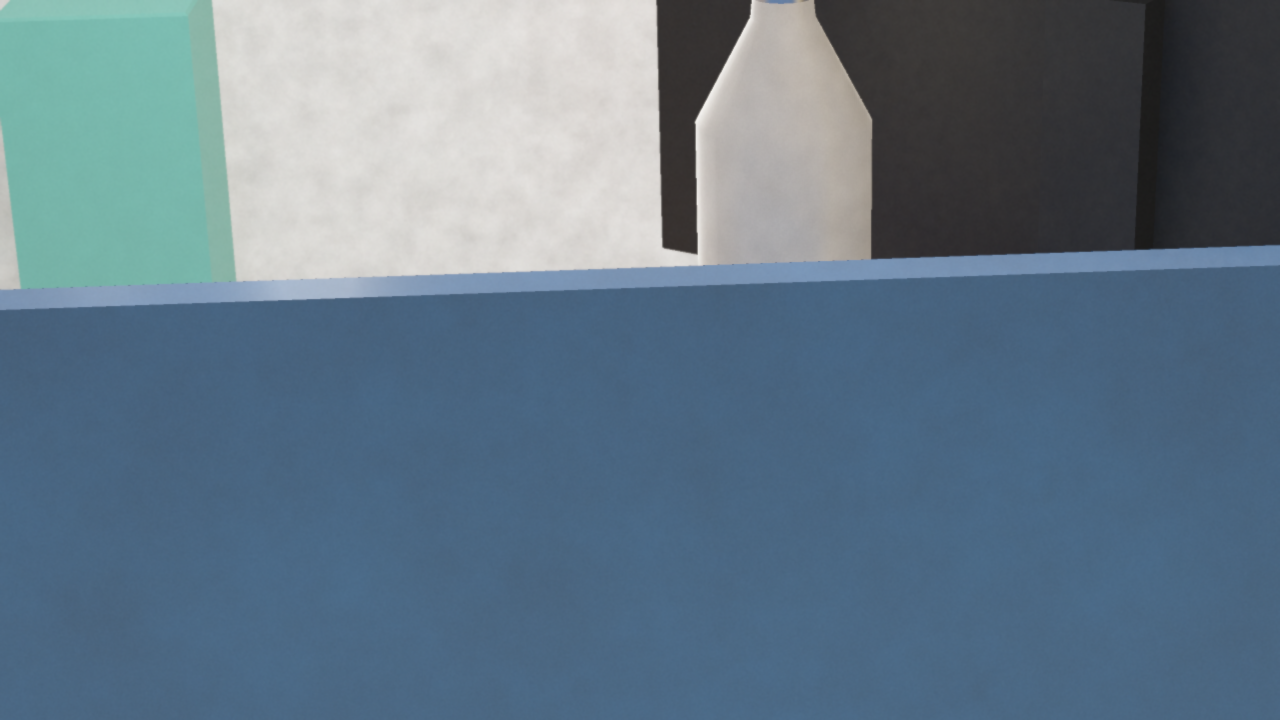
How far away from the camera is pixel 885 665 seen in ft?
2.73

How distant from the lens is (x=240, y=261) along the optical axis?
3896 mm

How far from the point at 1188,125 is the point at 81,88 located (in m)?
2.10

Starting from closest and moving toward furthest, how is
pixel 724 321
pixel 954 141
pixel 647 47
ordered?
pixel 724 321 < pixel 954 141 < pixel 647 47

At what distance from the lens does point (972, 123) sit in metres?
1.37

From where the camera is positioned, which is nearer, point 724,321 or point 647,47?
point 724,321

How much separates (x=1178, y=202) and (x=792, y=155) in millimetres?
234

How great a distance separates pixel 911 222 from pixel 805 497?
620mm

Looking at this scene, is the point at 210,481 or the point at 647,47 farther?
the point at 647,47

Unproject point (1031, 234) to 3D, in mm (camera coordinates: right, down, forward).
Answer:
(215, -69, 1368)

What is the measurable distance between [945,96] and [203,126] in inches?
77.86

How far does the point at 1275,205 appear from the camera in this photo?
1.28m

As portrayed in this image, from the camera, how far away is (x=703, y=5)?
1.45 meters

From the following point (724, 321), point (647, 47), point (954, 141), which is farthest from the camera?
point (647, 47)

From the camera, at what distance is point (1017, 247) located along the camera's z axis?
1375 millimetres

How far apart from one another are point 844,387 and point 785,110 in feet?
1.42

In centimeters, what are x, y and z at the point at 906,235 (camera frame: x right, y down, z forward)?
(15.1, -7.1, 141.4)

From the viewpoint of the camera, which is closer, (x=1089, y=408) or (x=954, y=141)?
(x=1089, y=408)

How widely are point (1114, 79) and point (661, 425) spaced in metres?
0.56

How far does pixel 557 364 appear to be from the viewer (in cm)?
79.0

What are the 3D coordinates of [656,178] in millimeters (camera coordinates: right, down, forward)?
(26, -288, 3956)

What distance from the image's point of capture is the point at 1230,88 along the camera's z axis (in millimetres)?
1276

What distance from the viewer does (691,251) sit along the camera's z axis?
1504mm
